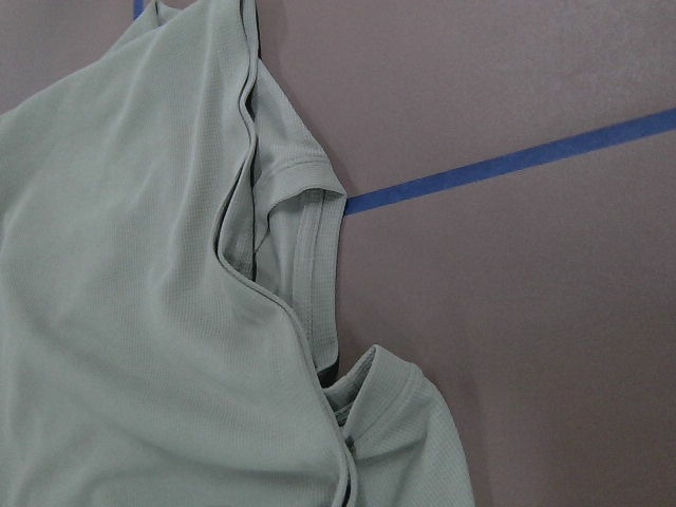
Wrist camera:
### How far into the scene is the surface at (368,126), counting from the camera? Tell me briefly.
Somewhere near 28.5 cm.

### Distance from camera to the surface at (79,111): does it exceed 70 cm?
no

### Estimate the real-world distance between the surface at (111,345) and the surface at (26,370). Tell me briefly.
Somewhere around 8.2 cm.

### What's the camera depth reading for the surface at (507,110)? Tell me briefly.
25.5 cm or so.

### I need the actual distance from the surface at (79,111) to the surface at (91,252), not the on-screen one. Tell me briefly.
Somewhere around 12.5 cm.

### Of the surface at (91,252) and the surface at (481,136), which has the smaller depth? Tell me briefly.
The surface at (481,136) is the nearer one.

